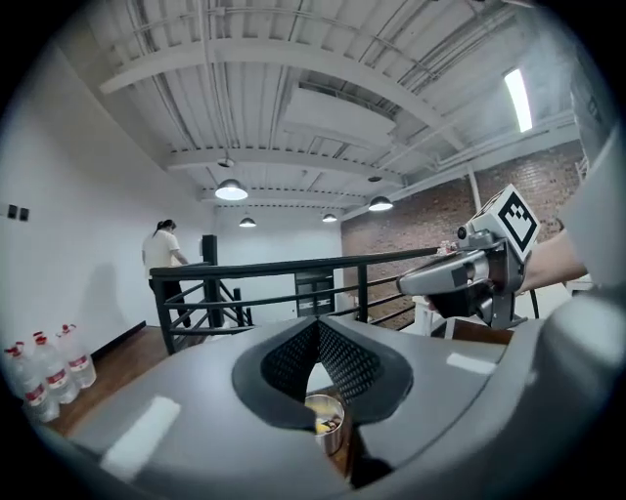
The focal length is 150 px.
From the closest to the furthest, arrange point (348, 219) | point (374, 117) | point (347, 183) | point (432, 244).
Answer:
point (374, 117)
point (432, 244)
point (347, 183)
point (348, 219)

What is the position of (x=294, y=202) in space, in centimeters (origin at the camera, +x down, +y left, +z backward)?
(-170.7, 75.4, -574.9)

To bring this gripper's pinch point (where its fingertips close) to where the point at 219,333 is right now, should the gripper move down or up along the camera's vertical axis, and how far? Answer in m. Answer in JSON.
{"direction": "down", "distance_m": 0.504}

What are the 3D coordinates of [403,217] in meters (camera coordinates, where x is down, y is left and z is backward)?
(-0.805, -2.590, -3.841)

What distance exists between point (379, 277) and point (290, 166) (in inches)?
171.60

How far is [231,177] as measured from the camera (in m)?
3.254

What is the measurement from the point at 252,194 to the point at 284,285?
12.216 feet

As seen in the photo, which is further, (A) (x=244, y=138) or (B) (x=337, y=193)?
(B) (x=337, y=193)

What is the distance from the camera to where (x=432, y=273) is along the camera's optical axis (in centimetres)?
12.7

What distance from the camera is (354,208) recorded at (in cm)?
613.3

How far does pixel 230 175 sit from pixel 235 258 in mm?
3223

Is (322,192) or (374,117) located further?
(322,192)

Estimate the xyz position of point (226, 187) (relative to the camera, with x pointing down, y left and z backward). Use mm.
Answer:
(-841, 1281, -1903)

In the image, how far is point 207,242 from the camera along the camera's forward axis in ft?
5.289

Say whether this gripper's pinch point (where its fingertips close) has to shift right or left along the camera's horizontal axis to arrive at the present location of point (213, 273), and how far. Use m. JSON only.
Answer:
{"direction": "left", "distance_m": 0.597}

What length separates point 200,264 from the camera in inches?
52.17

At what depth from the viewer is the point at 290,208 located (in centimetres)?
614.7

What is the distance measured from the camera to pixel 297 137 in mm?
2217

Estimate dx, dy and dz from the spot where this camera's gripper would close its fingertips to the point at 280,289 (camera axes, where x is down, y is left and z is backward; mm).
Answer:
(1780, 1383, -5721)

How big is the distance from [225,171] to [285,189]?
187.9 centimetres

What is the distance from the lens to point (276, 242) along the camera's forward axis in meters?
5.892

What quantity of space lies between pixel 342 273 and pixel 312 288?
65.28 inches

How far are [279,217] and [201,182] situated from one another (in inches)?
126.82

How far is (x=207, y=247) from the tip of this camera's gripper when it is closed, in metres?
2.002

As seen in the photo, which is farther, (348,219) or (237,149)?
(348,219)

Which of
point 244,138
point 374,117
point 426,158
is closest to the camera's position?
point 374,117

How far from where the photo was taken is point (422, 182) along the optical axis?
3018 mm
